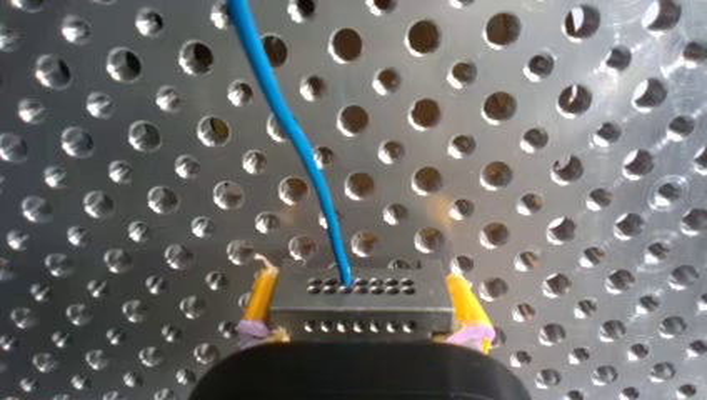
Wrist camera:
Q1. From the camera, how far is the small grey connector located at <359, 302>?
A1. 4.4 inches, roughly.

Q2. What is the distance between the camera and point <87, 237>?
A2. The camera is 6.3 inches from point <87, 237>.

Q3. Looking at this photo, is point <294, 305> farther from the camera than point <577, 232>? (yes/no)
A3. No

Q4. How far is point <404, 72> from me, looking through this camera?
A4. The depth is 5.3 inches.

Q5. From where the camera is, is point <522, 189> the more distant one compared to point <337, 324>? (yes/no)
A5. Yes

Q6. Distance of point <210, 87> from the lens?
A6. I'd estimate 5.4 inches.

